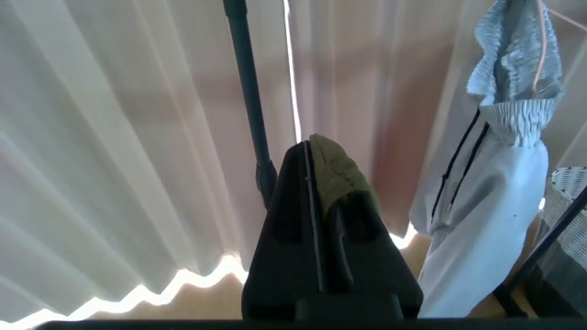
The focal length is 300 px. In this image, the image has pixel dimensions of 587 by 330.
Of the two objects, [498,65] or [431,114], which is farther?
[431,114]

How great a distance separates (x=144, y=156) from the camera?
0.70m

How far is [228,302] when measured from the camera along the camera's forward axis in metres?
1.13

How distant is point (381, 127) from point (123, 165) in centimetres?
64.2

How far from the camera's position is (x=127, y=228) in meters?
0.85

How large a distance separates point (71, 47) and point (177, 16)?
0.20 m

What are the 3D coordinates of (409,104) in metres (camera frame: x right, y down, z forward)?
(0.299, -0.150, 0.738)

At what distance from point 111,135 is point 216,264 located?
0.63 m

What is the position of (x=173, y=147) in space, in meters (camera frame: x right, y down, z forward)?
(-0.271, -0.042, 0.697)

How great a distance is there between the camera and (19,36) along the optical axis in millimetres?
487

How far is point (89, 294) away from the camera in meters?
1.04

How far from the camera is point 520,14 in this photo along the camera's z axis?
34.0 centimetres

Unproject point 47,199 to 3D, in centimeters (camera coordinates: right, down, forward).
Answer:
(-58.2, 8.3, 70.9)

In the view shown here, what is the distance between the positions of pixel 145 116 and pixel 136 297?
2.877ft

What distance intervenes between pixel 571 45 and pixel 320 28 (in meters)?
0.61

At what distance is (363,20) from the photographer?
0.56 meters

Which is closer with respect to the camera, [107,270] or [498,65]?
[498,65]

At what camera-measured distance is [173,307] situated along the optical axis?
3.729 feet

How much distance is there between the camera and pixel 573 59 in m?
0.70

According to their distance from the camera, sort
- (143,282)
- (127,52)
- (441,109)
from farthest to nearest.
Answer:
(143,282) → (441,109) → (127,52)

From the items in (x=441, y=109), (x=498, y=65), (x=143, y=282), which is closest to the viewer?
(x=498, y=65)

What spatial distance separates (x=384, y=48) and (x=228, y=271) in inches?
39.44

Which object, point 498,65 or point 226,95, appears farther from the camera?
point 226,95
